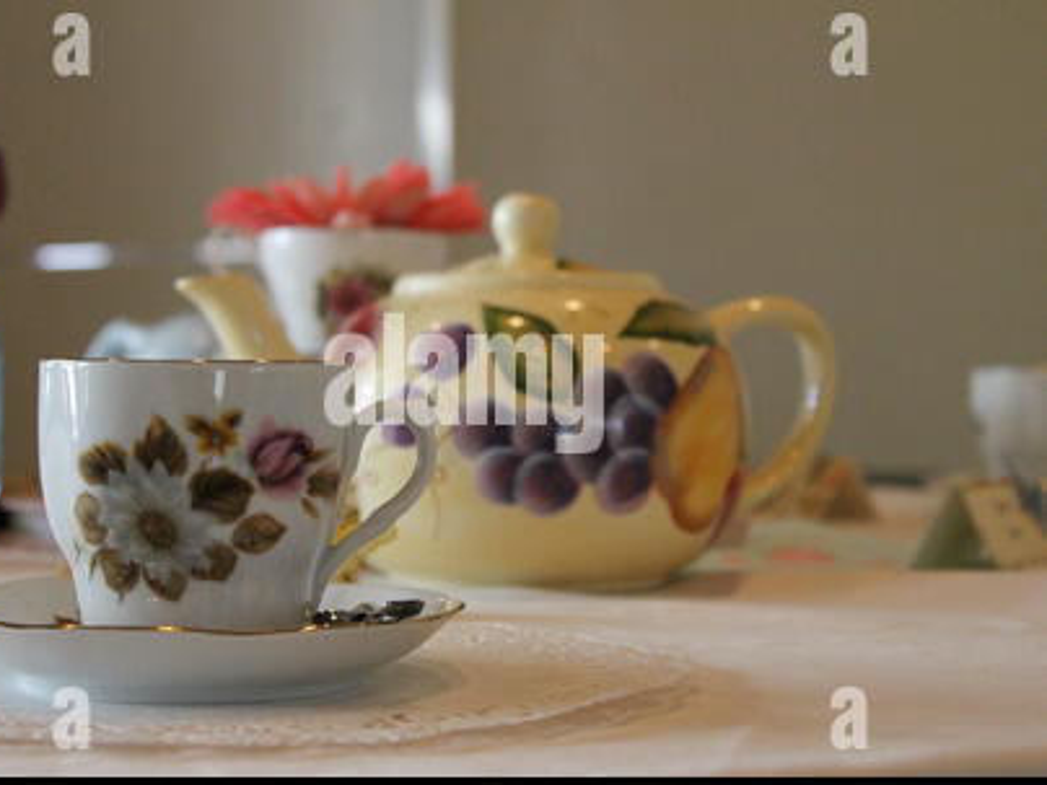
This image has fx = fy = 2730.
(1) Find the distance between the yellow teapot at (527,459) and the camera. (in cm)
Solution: 94.9 cm
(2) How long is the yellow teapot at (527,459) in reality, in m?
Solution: 0.231 m
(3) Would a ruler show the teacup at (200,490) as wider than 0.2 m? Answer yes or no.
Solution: No
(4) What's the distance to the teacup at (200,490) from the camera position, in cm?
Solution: 74.3 cm
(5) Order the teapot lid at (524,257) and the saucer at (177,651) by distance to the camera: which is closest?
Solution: The saucer
